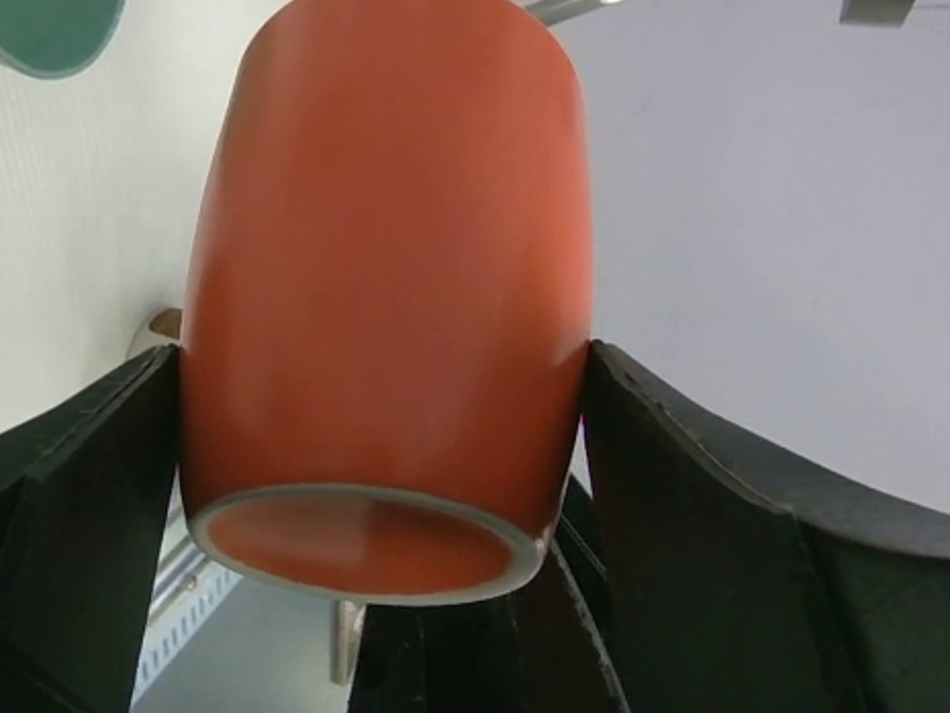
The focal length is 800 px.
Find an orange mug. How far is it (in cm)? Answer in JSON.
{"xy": [389, 321], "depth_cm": 11.7}
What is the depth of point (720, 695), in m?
0.083
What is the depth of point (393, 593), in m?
0.139
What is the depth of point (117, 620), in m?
0.111
